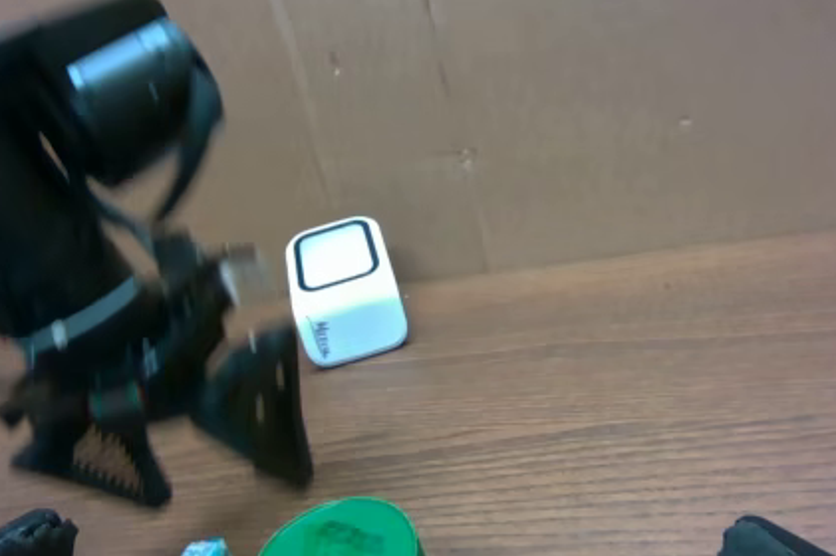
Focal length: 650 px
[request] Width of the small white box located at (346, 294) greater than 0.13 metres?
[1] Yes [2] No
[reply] [2]
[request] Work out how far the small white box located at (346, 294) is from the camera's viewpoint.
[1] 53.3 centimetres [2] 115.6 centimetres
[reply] [1]
